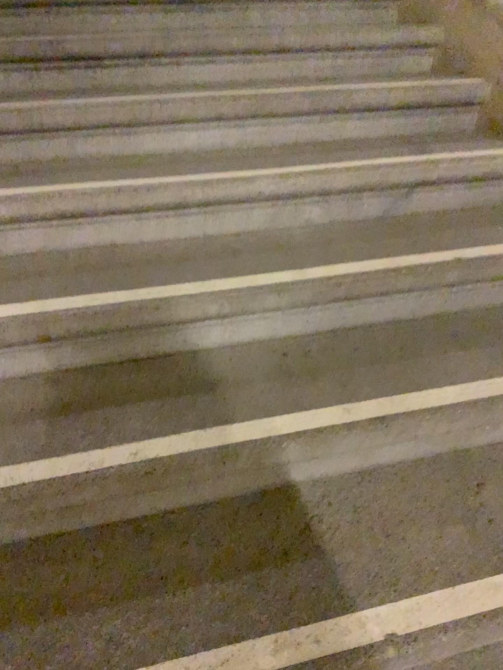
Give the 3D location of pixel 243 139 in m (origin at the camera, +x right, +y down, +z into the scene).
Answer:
(-0.02, -0.55, 1.60)

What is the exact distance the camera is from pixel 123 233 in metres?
1.39

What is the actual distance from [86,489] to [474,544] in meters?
0.68

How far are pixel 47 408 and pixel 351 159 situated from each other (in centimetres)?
105

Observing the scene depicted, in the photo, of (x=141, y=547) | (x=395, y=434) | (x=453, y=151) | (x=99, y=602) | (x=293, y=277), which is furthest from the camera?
(x=453, y=151)

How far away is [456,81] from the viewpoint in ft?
5.83

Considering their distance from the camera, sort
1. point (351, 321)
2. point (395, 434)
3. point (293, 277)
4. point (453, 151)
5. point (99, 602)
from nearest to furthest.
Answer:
point (99, 602) < point (395, 434) < point (293, 277) < point (351, 321) < point (453, 151)

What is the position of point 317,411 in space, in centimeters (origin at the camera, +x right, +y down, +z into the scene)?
(12, 16, 104)

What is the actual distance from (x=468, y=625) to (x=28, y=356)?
0.96m

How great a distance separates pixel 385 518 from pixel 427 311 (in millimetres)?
539

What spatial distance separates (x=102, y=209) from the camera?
1.39 meters

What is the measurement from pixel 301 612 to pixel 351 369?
0.49 m

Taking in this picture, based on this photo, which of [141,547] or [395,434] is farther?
[395,434]

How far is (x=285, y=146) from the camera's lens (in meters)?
1.62

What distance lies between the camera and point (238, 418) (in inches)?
41.1

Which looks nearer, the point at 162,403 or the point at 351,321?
the point at 162,403

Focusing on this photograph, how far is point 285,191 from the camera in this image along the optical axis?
1.46 m

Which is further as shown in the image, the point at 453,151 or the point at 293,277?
the point at 453,151

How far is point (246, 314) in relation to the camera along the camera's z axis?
1.27 m

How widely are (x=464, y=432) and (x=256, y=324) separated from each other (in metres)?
0.50

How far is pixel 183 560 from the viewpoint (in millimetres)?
958

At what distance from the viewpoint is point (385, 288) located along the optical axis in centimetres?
128

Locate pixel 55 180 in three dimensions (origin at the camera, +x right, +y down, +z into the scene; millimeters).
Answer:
(-493, -372, 1406)
